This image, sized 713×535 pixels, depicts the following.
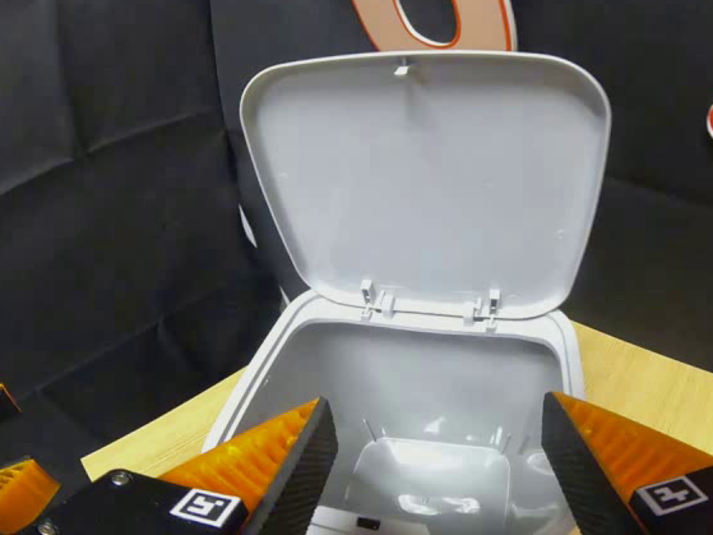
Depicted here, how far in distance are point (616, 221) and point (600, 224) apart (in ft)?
0.073

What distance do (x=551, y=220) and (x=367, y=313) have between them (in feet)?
0.517

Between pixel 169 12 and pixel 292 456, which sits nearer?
pixel 292 456

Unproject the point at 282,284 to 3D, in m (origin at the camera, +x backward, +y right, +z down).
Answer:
(-0.982, -0.180, 0.047)

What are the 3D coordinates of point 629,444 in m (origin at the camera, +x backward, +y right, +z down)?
(-0.091, 0.077, 0.063)

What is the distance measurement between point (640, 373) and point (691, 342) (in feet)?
0.307

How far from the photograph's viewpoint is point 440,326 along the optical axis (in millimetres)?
291

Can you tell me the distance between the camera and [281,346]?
0.284 meters

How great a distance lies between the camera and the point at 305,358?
0.321 metres

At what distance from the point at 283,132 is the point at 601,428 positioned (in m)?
0.222

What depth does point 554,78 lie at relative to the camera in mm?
149

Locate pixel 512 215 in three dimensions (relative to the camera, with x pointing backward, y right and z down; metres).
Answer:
(-0.215, 0.087, -0.033)

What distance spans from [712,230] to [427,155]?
32.9 centimetres

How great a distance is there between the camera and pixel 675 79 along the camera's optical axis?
227 millimetres

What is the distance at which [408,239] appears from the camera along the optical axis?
10.02 inches

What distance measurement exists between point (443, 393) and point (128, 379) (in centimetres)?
78.3

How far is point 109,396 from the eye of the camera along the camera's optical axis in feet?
2.623

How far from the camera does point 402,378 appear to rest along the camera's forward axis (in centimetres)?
38.3

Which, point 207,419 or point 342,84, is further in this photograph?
point 207,419

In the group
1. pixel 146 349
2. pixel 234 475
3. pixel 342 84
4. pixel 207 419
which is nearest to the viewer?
pixel 234 475

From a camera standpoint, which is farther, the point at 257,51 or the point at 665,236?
the point at 257,51

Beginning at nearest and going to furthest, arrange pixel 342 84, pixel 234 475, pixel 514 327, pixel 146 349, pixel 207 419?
pixel 234 475 < pixel 342 84 < pixel 514 327 < pixel 207 419 < pixel 146 349

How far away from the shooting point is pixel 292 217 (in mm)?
273
